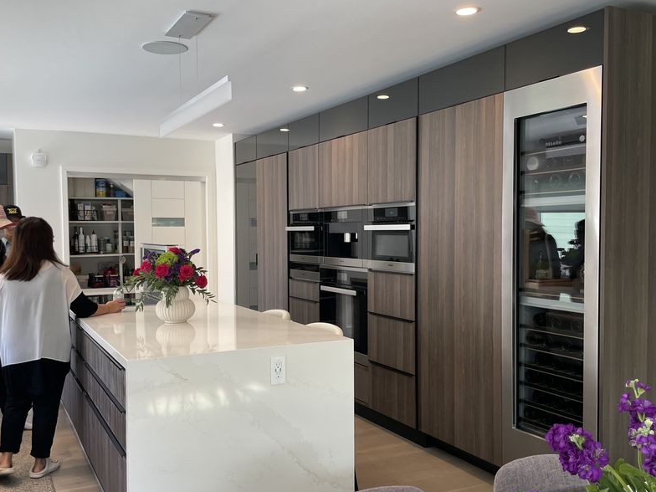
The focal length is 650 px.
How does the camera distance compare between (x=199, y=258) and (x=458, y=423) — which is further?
(x=199, y=258)

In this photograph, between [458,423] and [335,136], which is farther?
[335,136]

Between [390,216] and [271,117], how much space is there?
1.82 meters

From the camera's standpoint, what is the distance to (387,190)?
171 inches

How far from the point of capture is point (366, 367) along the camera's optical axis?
4.67 m

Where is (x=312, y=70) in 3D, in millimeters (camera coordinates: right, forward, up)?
(-99, 4081, 1090)

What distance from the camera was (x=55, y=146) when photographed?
651cm

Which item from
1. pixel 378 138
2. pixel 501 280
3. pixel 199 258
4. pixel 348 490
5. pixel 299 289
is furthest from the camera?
pixel 199 258

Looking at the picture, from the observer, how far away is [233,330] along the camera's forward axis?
312 centimetres

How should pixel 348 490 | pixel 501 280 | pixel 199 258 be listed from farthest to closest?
1. pixel 199 258
2. pixel 501 280
3. pixel 348 490

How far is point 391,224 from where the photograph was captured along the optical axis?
4345 mm

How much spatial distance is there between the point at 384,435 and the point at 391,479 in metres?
0.78

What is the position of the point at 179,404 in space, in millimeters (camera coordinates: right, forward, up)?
(-580, 2488, -619)

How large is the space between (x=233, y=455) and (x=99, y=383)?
0.87 m

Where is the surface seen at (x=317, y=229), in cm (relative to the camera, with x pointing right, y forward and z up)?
(-9, 529, 13)

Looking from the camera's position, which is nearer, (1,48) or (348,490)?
(348,490)

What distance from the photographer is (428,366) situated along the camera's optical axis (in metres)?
4.02

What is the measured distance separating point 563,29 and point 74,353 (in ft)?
10.5

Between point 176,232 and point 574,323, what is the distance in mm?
5424

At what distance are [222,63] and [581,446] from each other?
347 centimetres

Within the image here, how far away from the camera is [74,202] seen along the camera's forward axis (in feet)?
25.5

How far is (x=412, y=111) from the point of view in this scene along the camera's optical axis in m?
4.12

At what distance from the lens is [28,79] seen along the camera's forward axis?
430cm
